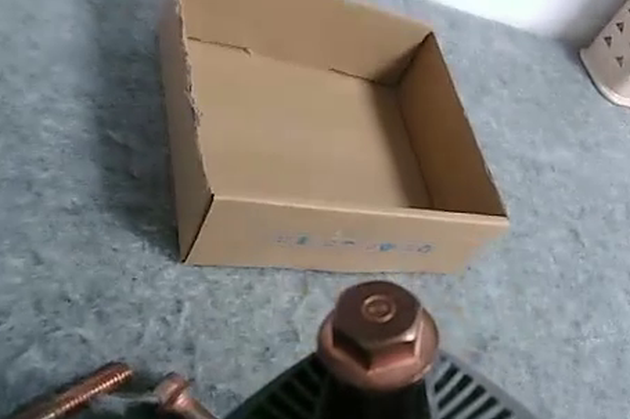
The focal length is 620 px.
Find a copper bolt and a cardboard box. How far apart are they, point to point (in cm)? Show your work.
Copper bolt: at (377, 342), depth ≈ 10.6 cm
Cardboard box: at (324, 145), depth ≈ 34.9 cm
Gap across the image ≈ 8.7 cm
Depth gap = 34.9 - 10.6 = 24.3 cm
Straight-line distance = sqrt(gap across the image^2 + depth gap^2) = sqrt(8.7^2 + 24.3^2) = 25.8 cm
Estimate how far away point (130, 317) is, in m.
0.244
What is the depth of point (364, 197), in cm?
34.4
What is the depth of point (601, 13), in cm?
58.0
